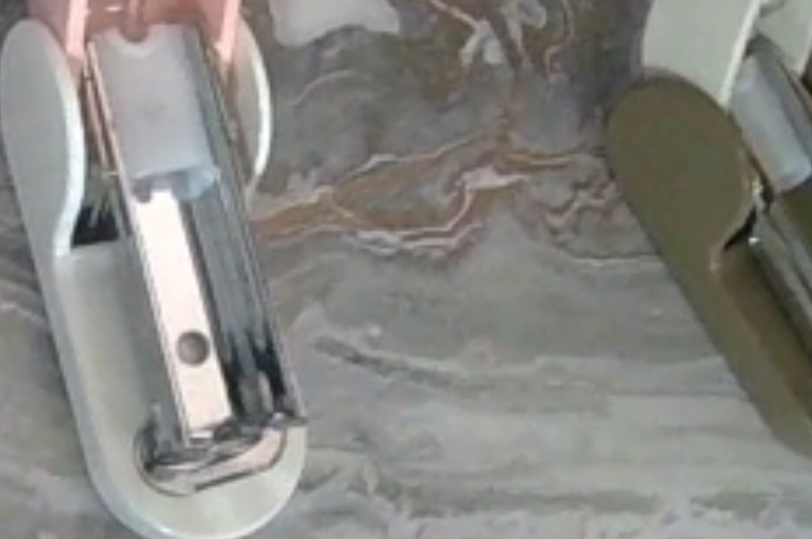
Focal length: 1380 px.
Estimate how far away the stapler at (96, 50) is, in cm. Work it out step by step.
Actual size ≈ 3.1 cm
Edges: (5, 50), (257, 50)
Size in the image = 257 - 5 = 252 px
Depth = focal length · actual size / size in the image = 1380 · 3.1 / 252 = 17.0 cm
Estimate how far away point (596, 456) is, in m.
0.196
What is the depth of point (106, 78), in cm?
16.7
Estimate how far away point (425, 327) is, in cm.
19.4
